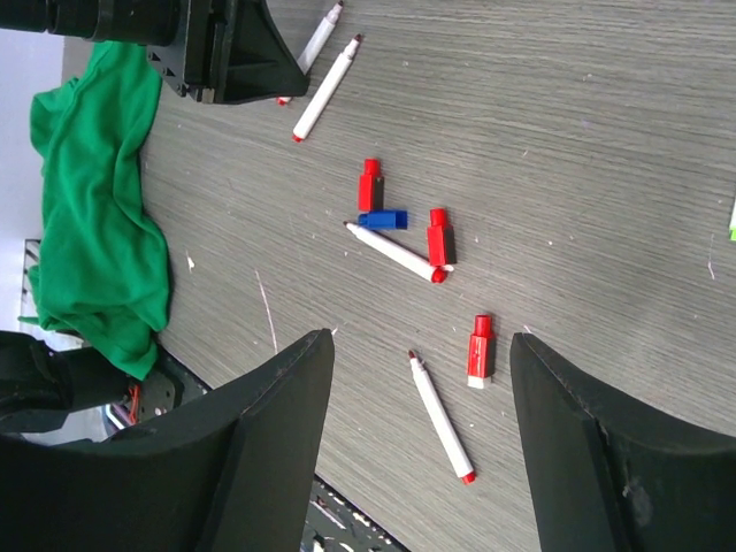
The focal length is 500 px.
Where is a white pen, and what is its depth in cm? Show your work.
Position in the image: (324, 92)
Edge pixels: (295, 141), (360, 35)
Span in the image = √((360 - 295)² + (141 - 35)²) = 124 px
True span ≈ 8.5 cm
Distance = focal length · true span / span in the image = 500 · 8.5 / 124 = 34.3 cm
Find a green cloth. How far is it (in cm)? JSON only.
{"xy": [100, 278], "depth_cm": 46.9}
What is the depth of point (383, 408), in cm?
33.9
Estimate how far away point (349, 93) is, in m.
0.34
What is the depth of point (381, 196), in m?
0.33
